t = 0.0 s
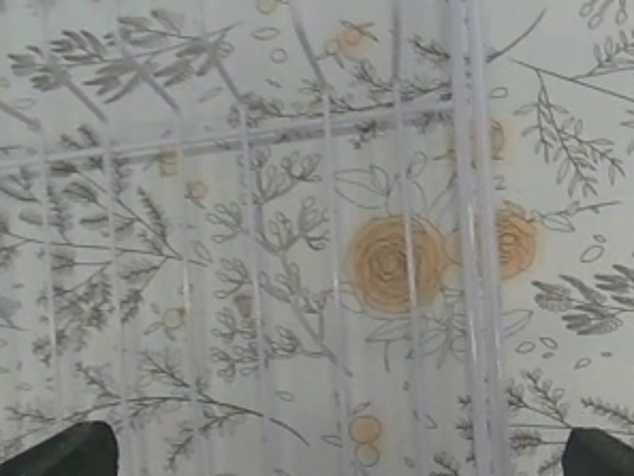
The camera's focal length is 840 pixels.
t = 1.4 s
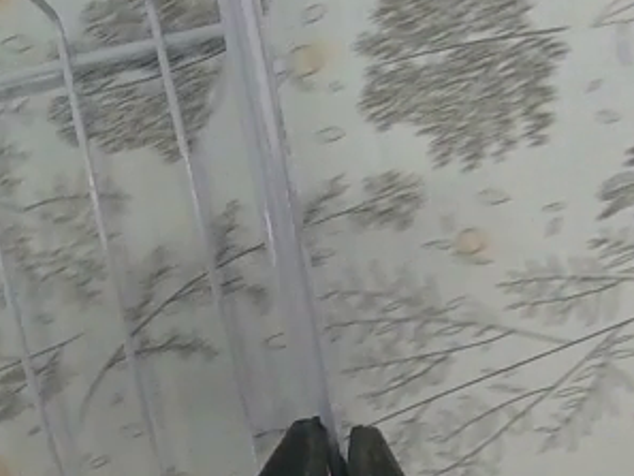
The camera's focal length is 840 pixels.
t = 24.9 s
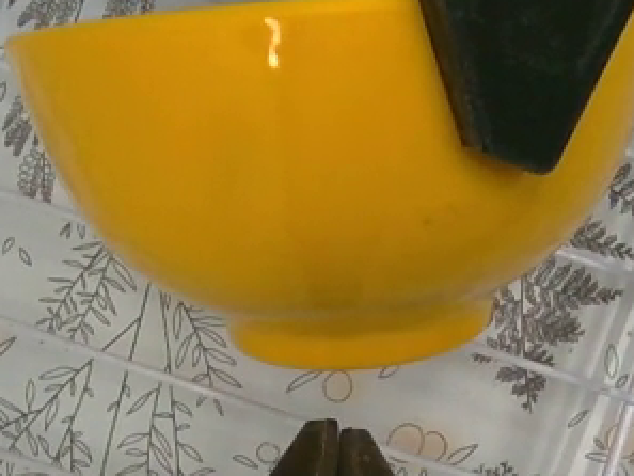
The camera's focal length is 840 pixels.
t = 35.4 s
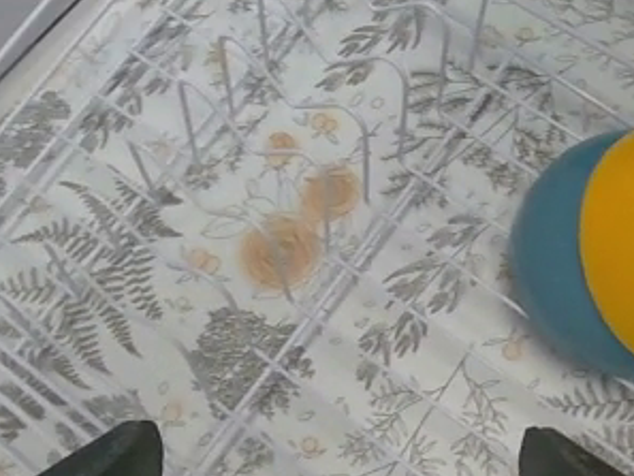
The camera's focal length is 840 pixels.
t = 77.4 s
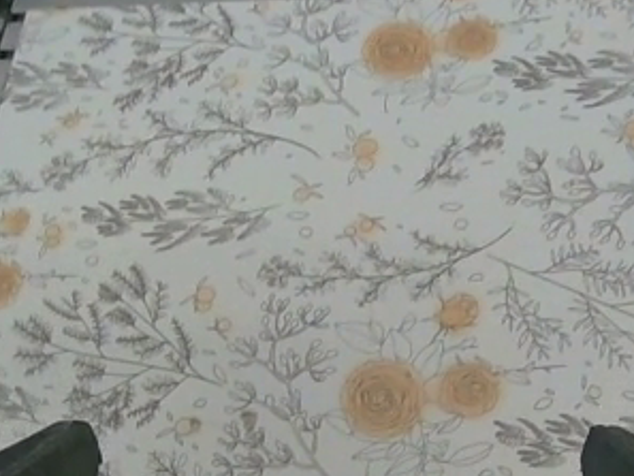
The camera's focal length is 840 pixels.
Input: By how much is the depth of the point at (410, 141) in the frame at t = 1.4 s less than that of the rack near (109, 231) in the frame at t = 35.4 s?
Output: 0.205 m
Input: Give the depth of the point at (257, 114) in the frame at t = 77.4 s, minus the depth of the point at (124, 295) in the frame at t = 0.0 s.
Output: 0.118 m
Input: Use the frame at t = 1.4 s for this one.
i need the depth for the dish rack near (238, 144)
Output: 0.257 m
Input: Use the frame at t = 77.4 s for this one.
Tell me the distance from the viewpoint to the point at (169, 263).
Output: 0.446 m
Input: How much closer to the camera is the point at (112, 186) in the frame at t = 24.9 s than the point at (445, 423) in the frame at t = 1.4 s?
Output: 0.125 m
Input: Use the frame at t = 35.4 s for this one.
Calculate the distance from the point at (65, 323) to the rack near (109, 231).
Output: 0.054 m
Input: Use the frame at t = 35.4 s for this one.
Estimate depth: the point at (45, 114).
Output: 0.488 m
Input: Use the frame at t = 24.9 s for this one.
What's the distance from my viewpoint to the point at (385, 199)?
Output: 0.111 m
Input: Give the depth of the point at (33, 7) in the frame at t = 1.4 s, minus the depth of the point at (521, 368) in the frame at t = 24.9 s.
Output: 0.042 m
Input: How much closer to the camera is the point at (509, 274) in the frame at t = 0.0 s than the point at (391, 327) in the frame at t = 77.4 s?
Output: 0.090 m
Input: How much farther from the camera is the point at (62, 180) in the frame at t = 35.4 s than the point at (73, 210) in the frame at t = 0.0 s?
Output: 0.097 m
